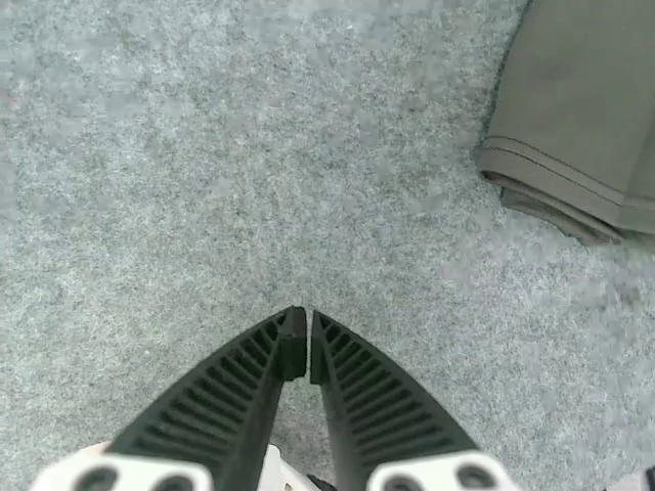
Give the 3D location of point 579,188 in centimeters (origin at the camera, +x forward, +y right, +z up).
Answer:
(23.9, 12.5, 3.0)

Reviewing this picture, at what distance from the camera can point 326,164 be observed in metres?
0.25

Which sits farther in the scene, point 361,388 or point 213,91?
point 213,91

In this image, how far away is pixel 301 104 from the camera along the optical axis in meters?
0.25

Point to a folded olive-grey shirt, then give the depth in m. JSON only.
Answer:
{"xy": [583, 114], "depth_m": 0.244}

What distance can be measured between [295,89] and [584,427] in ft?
0.84

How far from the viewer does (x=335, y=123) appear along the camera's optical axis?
0.25 m

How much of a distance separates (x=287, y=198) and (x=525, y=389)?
6.90 inches

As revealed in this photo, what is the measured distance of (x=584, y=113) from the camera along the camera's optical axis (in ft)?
0.80

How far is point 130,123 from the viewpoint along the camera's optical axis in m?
0.24

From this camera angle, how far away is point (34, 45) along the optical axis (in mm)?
231

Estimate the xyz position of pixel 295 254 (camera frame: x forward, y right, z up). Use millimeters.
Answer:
(251, -23, -5)

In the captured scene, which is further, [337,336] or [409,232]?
[409,232]

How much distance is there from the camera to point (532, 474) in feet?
0.89

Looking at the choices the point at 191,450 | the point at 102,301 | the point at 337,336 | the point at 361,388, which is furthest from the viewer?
the point at 102,301

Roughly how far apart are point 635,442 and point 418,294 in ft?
0.54

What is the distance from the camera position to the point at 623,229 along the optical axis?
24.7 centimetres

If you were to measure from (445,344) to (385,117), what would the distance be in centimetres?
13.2
